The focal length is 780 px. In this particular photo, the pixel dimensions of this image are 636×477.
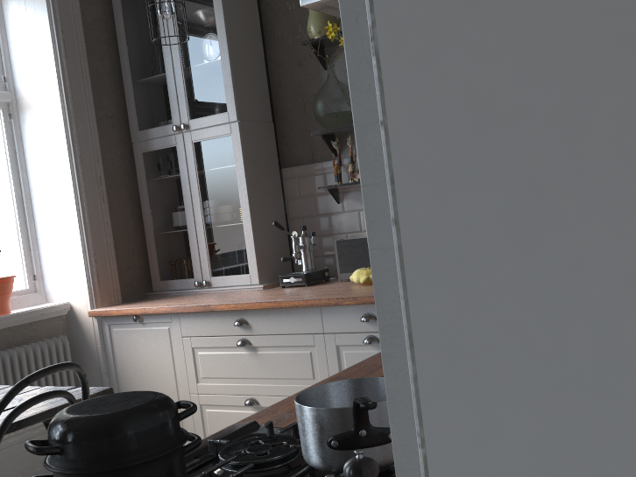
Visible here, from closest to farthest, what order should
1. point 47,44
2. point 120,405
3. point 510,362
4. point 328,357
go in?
point 510,362
point 120,405
point 328,357
point 47,44

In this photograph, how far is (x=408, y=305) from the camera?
1.51ft

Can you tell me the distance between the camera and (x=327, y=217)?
4432 millimetres

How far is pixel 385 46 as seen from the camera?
1.48 ft

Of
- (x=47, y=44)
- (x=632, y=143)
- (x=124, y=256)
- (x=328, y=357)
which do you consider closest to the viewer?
(x=632, y=143)

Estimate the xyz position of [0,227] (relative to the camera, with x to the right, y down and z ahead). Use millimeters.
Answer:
(-3458, -113, 8469)

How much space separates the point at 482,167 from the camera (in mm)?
428

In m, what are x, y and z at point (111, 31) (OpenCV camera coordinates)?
(-1.24, -1.24, 4.70)

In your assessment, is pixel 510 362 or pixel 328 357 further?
pixel 328 357

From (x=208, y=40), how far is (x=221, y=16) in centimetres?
16

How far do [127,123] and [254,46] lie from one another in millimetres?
936

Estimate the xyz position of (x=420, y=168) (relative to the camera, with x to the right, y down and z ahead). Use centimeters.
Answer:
(6, -4, 45)

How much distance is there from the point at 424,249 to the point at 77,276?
419 centimetres

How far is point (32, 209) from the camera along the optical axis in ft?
14.8

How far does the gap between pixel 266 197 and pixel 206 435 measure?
1.35m

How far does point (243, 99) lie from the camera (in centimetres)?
431

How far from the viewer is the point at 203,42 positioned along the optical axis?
433 cm

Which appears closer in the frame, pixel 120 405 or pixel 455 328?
pixel 455 328

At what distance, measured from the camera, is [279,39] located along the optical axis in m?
4.53

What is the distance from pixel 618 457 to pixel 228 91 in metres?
4.02

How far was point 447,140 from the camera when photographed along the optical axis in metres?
0.44

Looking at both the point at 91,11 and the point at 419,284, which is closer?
the point at 419,284

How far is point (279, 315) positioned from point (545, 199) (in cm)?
330
